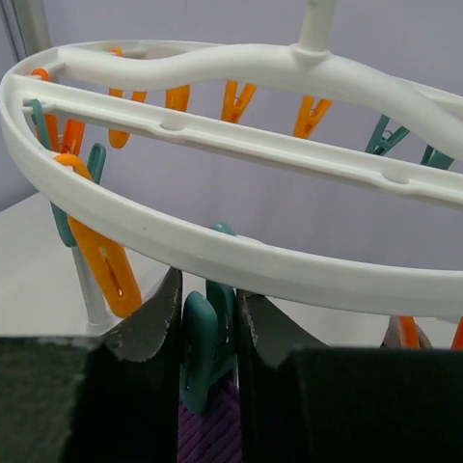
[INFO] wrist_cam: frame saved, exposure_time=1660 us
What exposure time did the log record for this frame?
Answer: 1660 us
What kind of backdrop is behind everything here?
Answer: A plain, pale greyish-lavender wall
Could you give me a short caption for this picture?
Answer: Gripper at a white clip hanger
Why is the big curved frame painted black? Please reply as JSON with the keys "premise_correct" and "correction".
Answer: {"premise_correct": false, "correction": "The curved frame is white, not black."}
